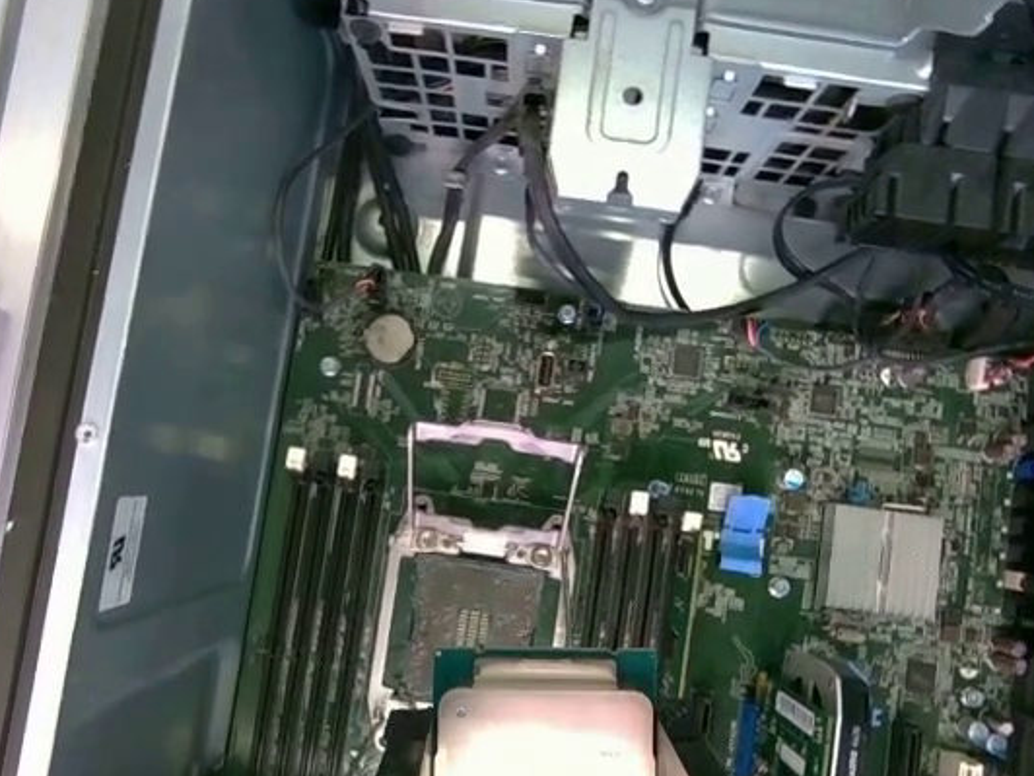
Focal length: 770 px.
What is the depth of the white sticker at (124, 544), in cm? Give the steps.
True size ≈ 3.0 cm
Edge pixels: (114, 608), (132, 496)
Size in the image = √((132 − 114)² + (608 − 496)²) = 113 px
Distance from the camera = focal length × true size / size in the image = 770 × 3.0 / 113 = 20.4 cm
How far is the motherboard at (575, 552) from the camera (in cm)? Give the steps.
True size ≈ 30.1 cm
Edge pixels: (260, 538), (1000, 573)
Size in the image = √((1000 − 260)² + (573 − 538)²) = 741 px
Distance from the camera = focal length × true size / size in the image = 770 × 30.1 / 741 = 31.3 cm
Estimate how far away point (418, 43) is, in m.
0.26
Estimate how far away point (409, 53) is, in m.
0.27
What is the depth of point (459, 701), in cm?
15.0
